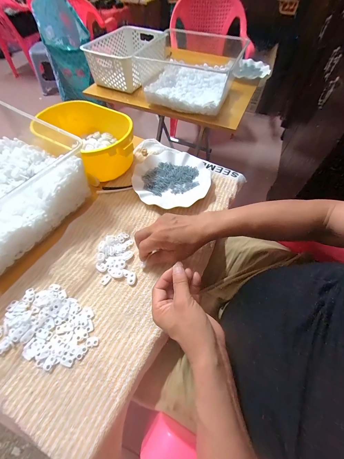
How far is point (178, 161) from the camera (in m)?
0.478
